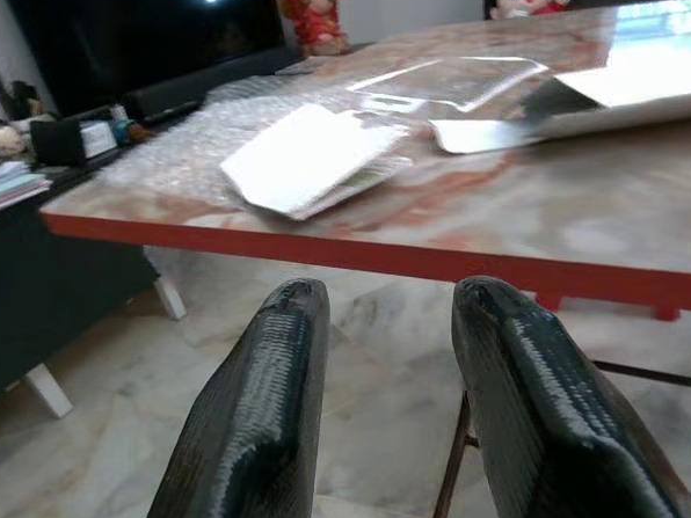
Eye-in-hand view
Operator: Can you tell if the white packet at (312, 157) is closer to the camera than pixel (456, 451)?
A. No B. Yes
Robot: B
